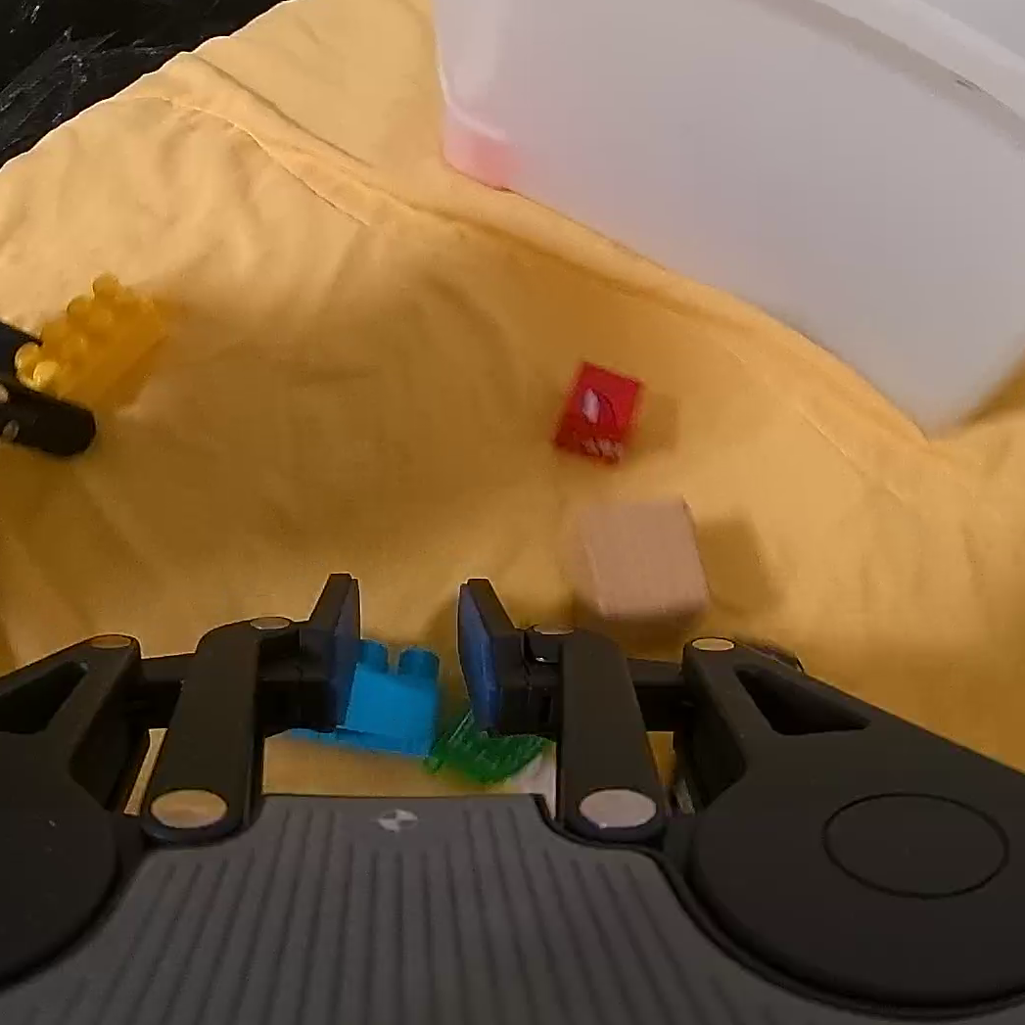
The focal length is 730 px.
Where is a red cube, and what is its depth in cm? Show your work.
Position in the image: (604, 400)
Endpoints: (585, 455), (613, 372)
Span in pixels = √((613 - 585)² + (455 - 372)²) = 88 px
Actual span ≈ 2.6 cm
Distance from the camera = focal length · actual span / span in pixels = 730 · 2.6 / 88 = 21.6 cm
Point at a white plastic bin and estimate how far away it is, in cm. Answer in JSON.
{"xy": [702, 43], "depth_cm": 17.4}
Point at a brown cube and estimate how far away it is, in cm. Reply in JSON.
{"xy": [637, 569], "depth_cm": 16.4}
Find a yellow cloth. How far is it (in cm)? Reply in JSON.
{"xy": [381, 326], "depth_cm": 24.0}
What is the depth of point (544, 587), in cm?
19.1
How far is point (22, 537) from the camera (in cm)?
19.6
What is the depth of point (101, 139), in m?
0.307
